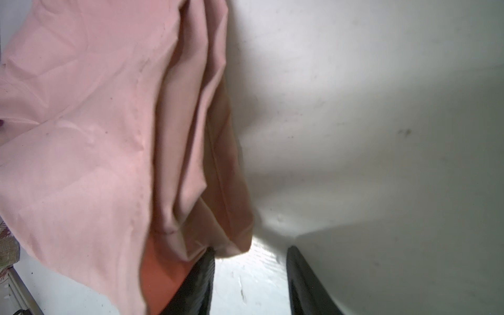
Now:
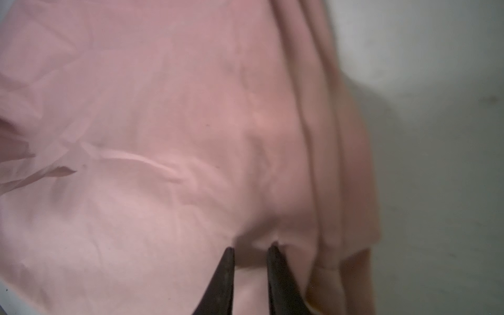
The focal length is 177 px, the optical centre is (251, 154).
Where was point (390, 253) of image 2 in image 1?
[326, 260]
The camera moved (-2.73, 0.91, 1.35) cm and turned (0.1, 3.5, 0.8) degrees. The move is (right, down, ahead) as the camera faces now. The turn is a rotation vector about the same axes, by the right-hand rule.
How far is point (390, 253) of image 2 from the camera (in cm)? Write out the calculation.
Same point in image 1: (326, 260)
Lens distortion: small, but non-square pixels can throw off triangulation
Estimated depth ~ 7.6 cm
